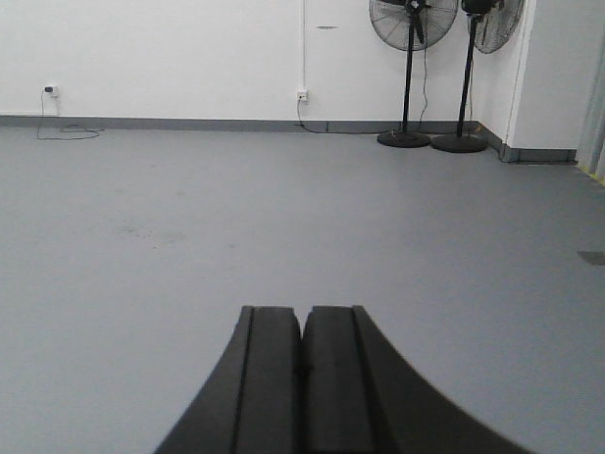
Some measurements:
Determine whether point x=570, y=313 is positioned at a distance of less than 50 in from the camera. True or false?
False.

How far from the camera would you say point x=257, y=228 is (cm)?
Close to 224.6 cm.

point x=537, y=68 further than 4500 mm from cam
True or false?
False.

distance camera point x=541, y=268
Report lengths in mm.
Point x=541, y=268 sits about 1925 mm away.

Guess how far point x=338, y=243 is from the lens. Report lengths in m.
It's roughly 2.107 m from the lens.

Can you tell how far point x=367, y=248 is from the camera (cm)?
The depth is 206.9 cm.

